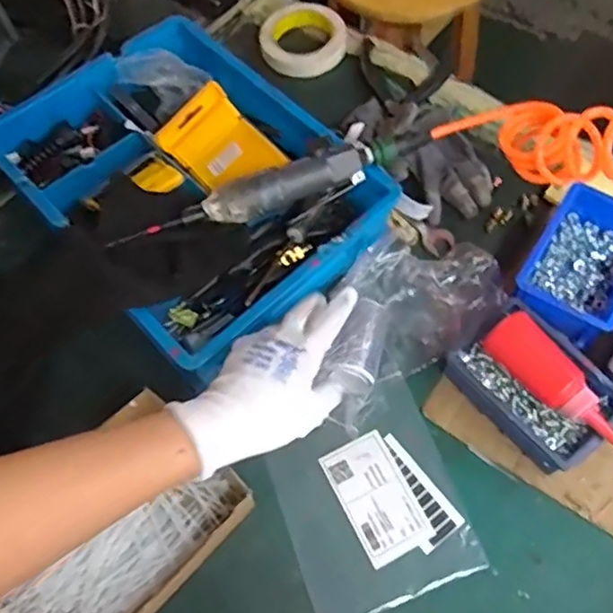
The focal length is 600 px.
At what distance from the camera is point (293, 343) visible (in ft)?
1.50

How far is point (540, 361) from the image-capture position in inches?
23.92

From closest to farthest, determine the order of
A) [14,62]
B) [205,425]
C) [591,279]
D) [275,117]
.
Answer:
[205,425]
[591,279]
[275,117]
[14,62]

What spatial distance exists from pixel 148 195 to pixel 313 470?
311 mm

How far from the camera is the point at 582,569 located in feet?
1.64

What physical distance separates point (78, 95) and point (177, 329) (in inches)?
12.07

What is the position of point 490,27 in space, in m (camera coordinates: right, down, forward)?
(0.602, -0.910, 1.977)

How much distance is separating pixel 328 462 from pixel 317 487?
0.96 inches

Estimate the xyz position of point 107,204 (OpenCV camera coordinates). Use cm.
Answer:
(-19.4, -9.9, 59.8)

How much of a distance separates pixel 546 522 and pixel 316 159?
0.39 meters

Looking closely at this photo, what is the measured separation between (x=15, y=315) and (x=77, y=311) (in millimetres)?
67

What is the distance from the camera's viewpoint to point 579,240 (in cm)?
62.9

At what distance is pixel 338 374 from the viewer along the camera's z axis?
0.54 metres

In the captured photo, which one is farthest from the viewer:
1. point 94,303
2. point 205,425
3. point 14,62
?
point 14,62

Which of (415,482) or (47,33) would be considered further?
(47,33)

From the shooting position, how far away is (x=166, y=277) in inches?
21.13

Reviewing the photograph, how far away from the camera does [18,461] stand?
14.09 inches

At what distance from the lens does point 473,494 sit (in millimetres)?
534

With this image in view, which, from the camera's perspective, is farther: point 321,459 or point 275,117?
point 275,117

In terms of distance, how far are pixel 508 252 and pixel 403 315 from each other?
0.465ft

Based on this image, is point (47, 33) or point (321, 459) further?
point (47, 33)

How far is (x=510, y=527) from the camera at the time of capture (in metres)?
0.52

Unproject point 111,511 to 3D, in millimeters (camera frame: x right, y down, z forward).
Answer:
(-120, 127, 375)
